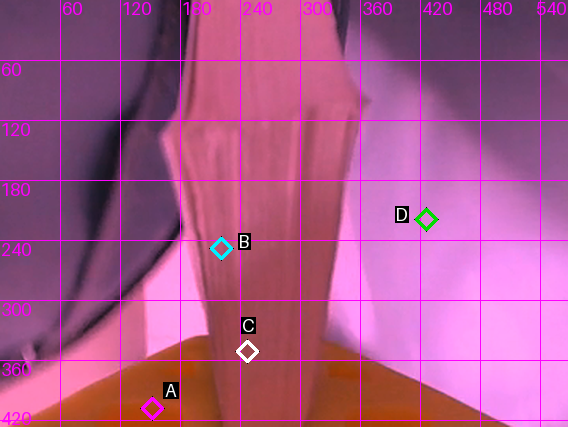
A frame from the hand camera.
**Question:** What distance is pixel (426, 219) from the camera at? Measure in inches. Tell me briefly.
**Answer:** I'd estimate 8.7 inches.

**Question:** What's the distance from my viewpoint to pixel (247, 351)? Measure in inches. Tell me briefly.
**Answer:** Close to 2.5 inches.

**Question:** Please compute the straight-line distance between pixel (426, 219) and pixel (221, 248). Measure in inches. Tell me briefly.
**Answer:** It comes to 6.7 inches.

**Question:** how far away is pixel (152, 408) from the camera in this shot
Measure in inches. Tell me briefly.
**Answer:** 2.9 inches, roughly.

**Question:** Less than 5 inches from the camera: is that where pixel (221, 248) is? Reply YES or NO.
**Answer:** YES

